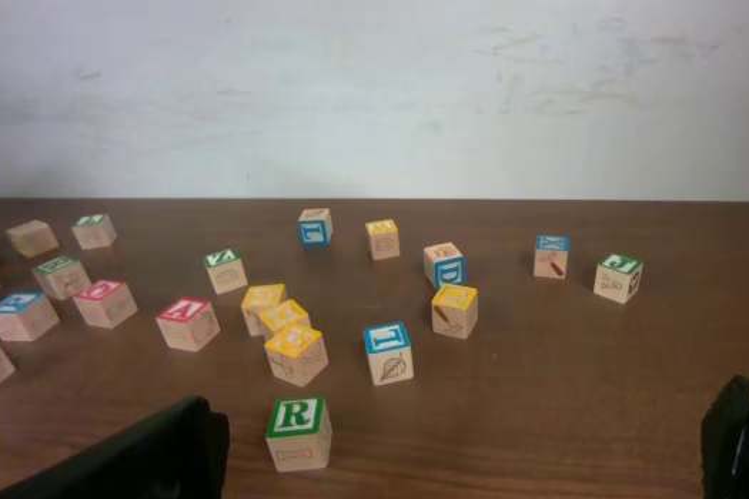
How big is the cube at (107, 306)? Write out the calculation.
Real size ≈ 4.3 cm
Edge pixels: (94, 283), (117, 324)
Apparent size = sqrt((117 - 94)^2 + (324 - 283)^2) = 47 px
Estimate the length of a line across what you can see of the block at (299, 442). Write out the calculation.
Real size ≈ 4.1 cm
Edge pixels: (295, 400), (302, 469)
Apparent size = sqrt((302 - 295)^2 + (469 - 400)^2) = 69 px
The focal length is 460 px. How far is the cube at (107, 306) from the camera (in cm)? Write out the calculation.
Depth = focal length * real size / apparent size = 460 * 4.3 / 47 = 42.1 cm
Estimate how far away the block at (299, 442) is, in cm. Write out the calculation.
Depth = focal length * real size / apparent size = 460 * 4.1 / 69 = 27.3 cm
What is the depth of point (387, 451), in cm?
28.9
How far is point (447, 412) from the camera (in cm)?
31.3
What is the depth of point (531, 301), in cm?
42.2
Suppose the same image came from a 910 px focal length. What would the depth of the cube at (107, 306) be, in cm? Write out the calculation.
Depth = focal length * real size / apparent size = 910 * 4.3 / 47 = 83.3 cm
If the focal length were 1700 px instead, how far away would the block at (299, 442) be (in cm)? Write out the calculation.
Depth = focal length * real size / apparent size = 1700 * 4.1 / 69 = 101.0 cm
